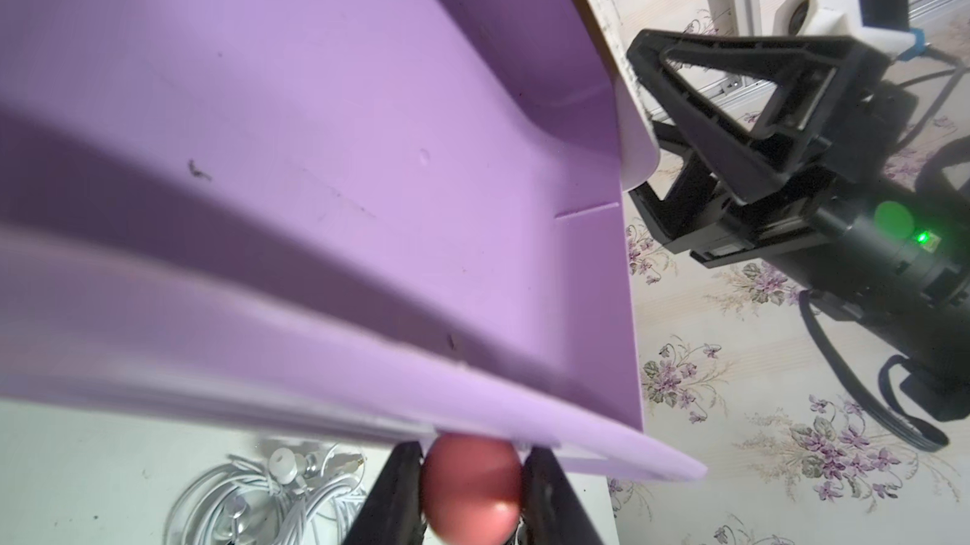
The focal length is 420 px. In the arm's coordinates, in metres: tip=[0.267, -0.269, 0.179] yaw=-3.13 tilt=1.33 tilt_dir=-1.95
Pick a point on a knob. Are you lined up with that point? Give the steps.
Knob: pixel (468, 500)
Spot straight below the gripper: (474, 461)
Error right in the picture ~ -0.007 m
Error up in the picture ~ -0.008 m
Picture right, in the arm's axes = (cos(yaw), sin(yaw)) = (cos(-3.13), sin(-3.13)) = (-1.000, -0.012)
Picture up, in the arm's axes = (-sin(yaw), cos(yaw)) = (0.012, -1.000)
Move = error right * picture right + error up * picture up = -0.007 * (-1.000, -0.012) + (-0.008) * (0.012, -1.000) = (0.007, 0.008) m
New position = tip + move = (0.267, -0.269) + (0.007, 0.008) = (0.274, -0.261) m
Length of the move = sqrt(0.007**2 + 0.008**2) = 0.011 m
Lined up (within 0.02 m)? 0.011 < 0.02, so yes
